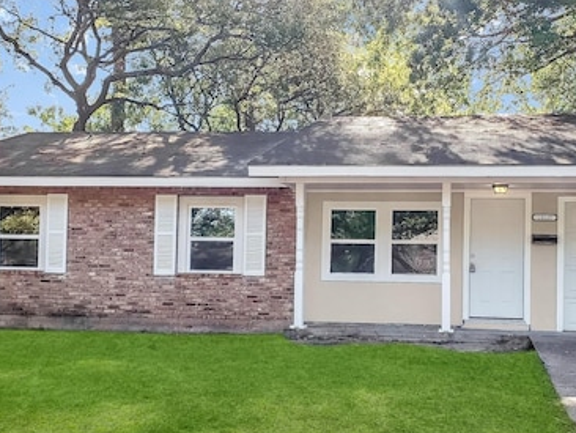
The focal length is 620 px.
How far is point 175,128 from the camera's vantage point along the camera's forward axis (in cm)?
2363

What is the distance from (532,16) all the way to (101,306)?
10820 millimetres

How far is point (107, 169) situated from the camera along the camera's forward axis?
11.0 m

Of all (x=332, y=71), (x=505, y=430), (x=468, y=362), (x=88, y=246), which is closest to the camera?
(x=505, y=430)

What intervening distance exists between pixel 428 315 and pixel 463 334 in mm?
1059

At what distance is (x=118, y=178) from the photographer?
34.4 ft

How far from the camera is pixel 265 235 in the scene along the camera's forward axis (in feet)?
33.7

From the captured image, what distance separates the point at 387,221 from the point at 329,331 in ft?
6.69

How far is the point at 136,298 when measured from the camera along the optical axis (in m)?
10.7

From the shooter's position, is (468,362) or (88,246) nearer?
(468,362)

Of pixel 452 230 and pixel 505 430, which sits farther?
pixel 452 230

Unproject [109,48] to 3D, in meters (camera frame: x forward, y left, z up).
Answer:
(21.26, 5.79, 5.54)

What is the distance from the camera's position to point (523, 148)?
874cm

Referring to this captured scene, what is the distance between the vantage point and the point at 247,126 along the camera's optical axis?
22109 mm

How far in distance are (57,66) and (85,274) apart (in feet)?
41.0

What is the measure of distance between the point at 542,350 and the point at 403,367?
2.02 metres

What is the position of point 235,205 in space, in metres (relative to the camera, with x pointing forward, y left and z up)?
(10.50, 0.85, 0.18)

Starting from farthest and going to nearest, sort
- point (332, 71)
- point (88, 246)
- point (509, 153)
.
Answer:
point (332, 71), point (88, 246), point (509, 153)

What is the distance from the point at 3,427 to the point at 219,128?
18.9 m

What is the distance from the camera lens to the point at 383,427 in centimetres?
496

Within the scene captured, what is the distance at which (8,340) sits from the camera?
9.53 m

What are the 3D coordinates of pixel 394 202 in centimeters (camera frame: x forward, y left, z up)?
(980, -172, 23)
